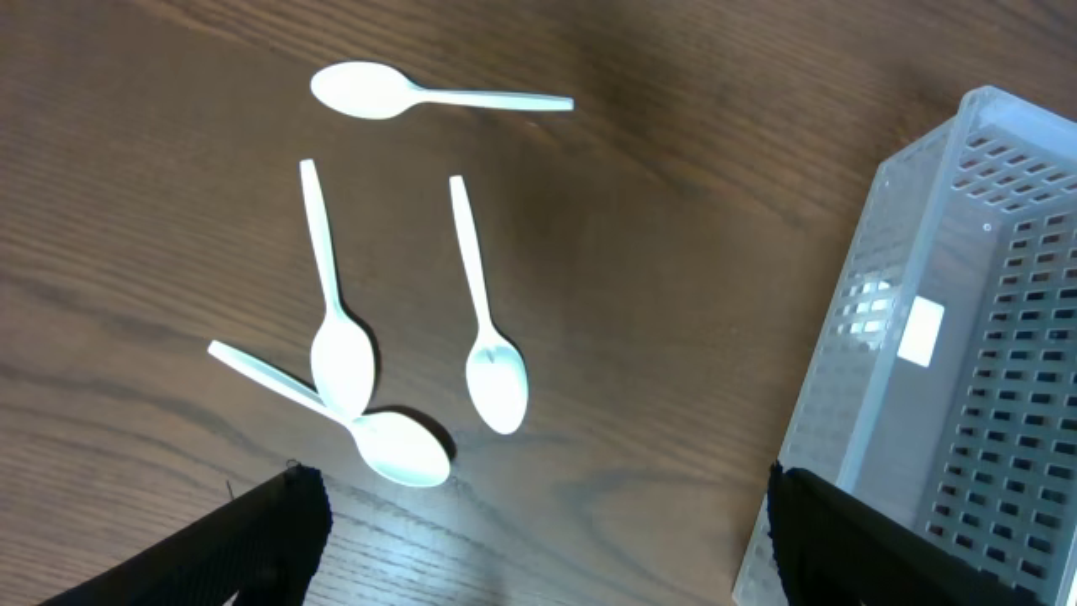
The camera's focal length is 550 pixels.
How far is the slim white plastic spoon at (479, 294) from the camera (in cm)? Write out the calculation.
True span ≈ 17.1 cm
Endpoints: (456, 176), (507, 433)
Apparent span = √((507 - 456)² + (433 - 176)²) = 262 px
Depth = focal length × true span / apparent span = 550 × 17.1 / 262 = 35.9 cm
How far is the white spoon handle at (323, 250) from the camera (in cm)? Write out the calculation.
True span ≈ 10.1 cm
Endpoints: (307, 160), (334, 310)
Apparent span = √((334 - 307)² + (310 - 160)²) = 152 px
Depth = focal length × true span / apparent span = 550 × 10.1 / 152 = 36.5 cm
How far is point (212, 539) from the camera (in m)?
0.070
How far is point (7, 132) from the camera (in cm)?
34.0
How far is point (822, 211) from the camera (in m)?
0.383
